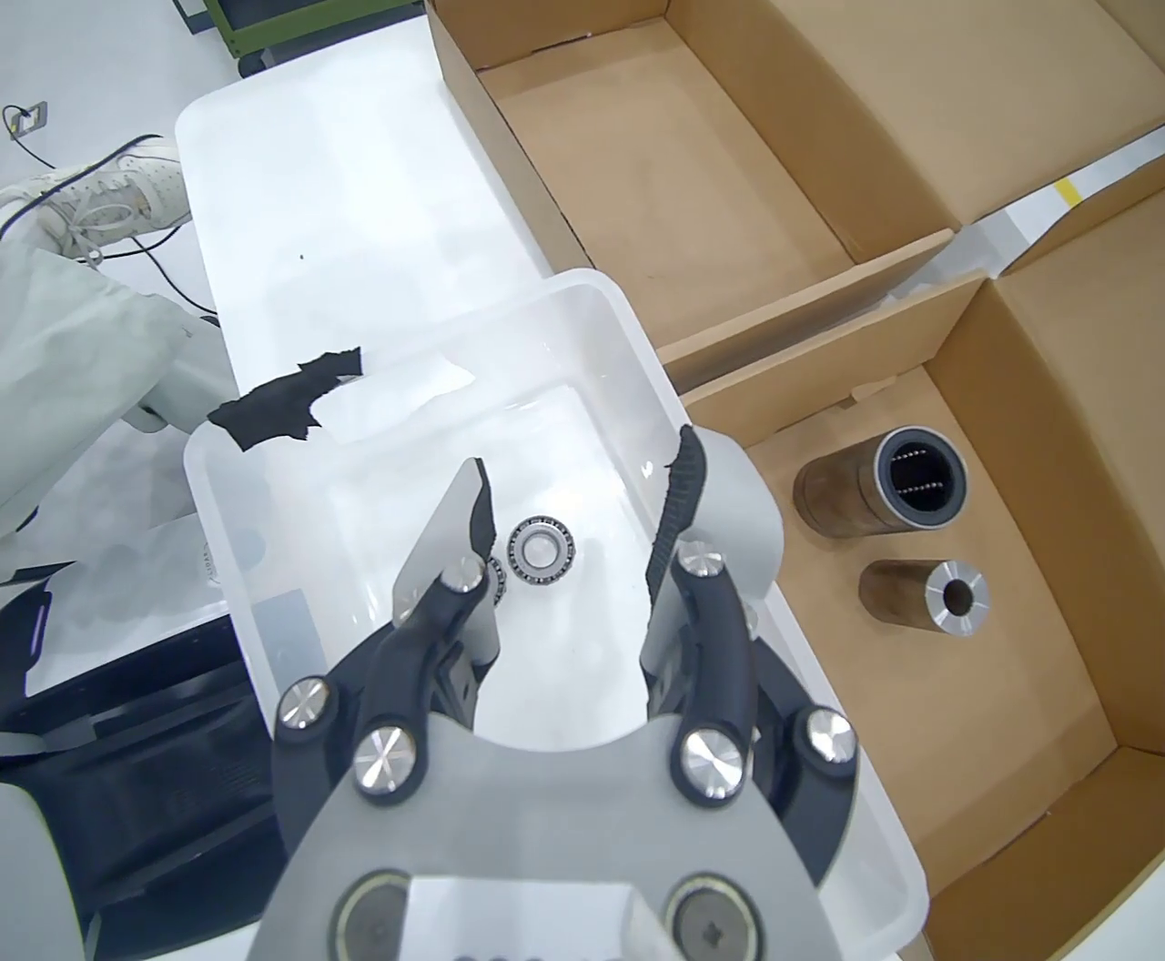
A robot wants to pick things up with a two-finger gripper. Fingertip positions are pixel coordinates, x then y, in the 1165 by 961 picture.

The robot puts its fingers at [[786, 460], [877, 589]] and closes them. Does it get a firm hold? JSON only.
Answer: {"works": false, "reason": "slips"}

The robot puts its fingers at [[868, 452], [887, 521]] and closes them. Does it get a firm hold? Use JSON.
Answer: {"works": false, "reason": "too_narrow"}

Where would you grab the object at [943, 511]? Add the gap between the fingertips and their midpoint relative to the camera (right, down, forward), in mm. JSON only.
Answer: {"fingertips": [[856, 422], [899, 553]], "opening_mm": 72, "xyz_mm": [166, 14, 225]}

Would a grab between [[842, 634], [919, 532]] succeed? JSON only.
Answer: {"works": false, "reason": "blocked"}

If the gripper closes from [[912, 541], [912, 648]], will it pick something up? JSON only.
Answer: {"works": true}

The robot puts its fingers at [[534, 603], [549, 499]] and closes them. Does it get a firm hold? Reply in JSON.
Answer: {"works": true}

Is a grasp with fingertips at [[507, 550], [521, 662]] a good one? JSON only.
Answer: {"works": false, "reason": "finger_hits_object"}

